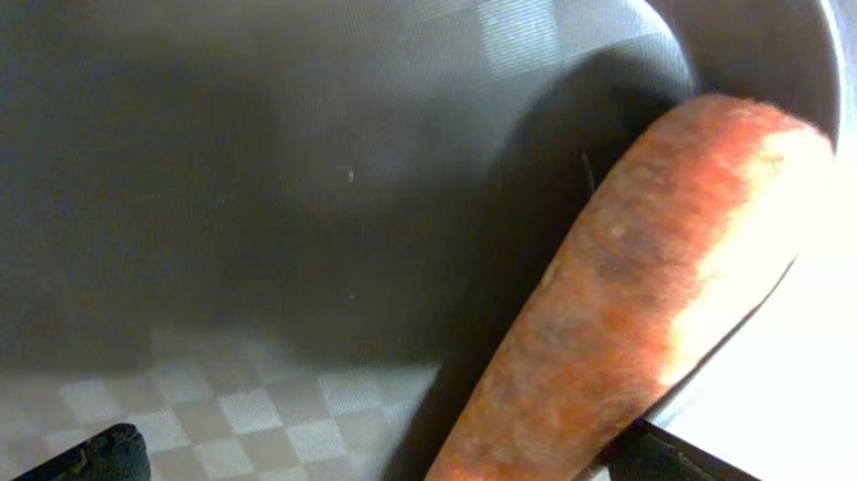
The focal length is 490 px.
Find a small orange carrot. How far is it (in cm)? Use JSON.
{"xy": [615, 334], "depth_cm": 8.0}
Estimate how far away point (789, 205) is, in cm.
6.9
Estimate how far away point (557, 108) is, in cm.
8.6
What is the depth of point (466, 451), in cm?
10.1
